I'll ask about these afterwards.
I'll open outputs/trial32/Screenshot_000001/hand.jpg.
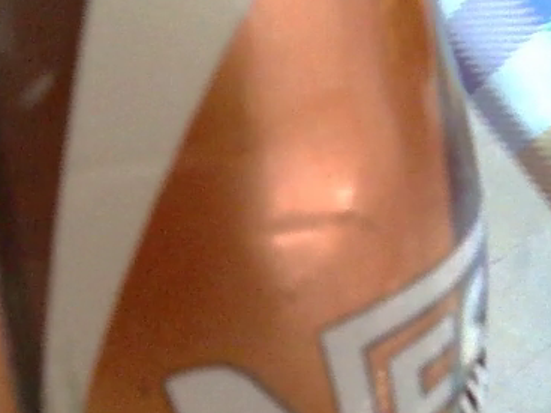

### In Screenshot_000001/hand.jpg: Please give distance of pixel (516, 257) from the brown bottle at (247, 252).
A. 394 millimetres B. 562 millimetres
B

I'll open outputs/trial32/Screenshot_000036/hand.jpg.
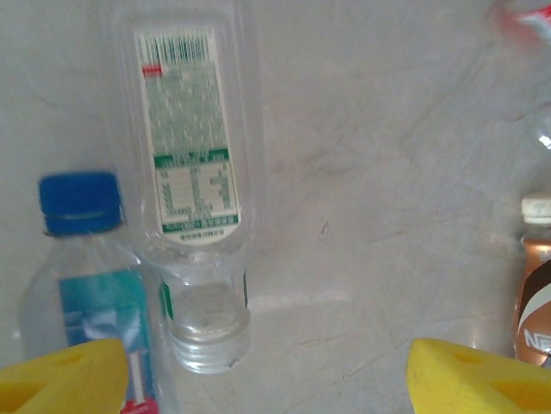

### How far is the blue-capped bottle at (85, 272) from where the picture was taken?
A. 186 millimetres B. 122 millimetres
A

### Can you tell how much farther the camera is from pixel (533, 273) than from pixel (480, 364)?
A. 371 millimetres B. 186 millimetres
B

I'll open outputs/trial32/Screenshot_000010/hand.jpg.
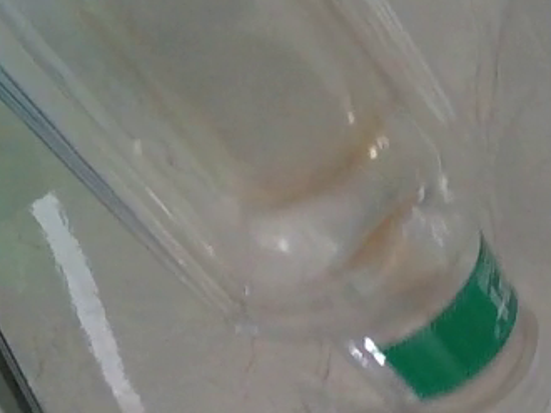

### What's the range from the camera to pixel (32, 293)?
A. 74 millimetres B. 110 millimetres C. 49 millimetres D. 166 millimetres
D

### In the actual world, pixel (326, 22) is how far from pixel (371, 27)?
10 millimetres

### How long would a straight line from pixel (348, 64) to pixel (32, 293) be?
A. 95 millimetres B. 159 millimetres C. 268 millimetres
A

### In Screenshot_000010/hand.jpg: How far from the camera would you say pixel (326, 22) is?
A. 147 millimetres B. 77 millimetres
A

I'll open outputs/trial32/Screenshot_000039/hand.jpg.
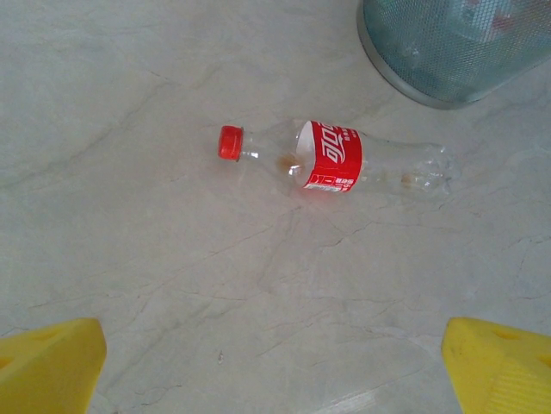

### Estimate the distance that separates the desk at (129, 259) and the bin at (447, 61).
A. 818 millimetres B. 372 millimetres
B

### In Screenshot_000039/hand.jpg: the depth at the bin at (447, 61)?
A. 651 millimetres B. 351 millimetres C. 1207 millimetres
B

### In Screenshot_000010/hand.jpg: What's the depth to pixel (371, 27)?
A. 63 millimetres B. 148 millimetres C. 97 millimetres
B

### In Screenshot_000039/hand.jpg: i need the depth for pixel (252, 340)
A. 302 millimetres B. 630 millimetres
A

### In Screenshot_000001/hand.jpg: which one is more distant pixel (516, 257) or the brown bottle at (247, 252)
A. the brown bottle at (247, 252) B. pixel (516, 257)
B

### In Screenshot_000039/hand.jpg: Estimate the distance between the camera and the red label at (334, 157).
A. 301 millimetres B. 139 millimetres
A

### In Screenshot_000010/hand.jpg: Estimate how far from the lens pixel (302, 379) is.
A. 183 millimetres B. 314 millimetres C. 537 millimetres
A

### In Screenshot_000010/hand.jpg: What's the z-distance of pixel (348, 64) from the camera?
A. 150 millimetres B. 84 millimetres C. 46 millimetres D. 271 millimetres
A

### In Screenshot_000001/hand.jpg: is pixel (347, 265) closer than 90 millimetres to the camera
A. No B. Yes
B

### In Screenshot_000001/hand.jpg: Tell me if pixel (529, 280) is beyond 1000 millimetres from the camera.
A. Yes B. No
B

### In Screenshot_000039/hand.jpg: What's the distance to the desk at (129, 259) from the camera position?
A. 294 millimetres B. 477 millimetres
A

